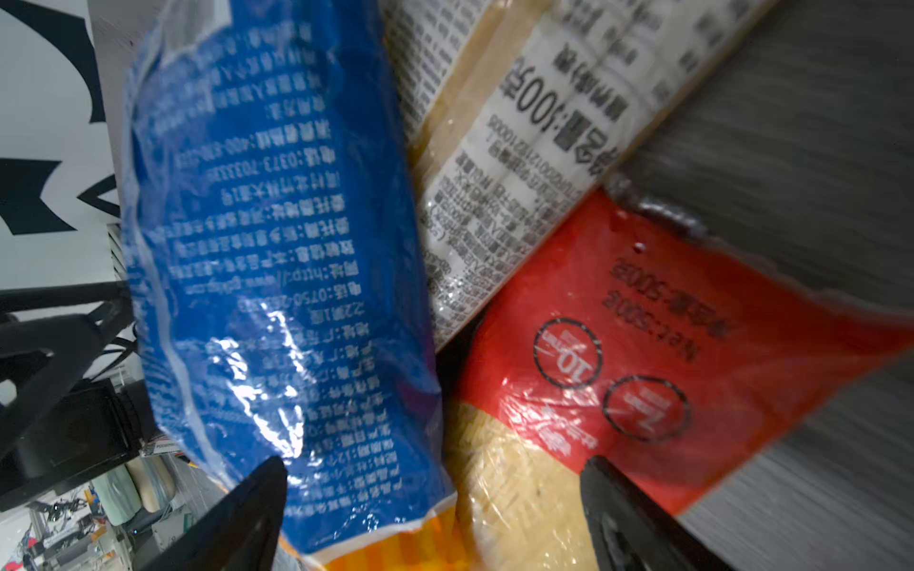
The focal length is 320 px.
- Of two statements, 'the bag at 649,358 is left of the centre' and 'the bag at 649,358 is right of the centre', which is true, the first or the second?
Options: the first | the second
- the second
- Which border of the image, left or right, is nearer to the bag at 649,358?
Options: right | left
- right
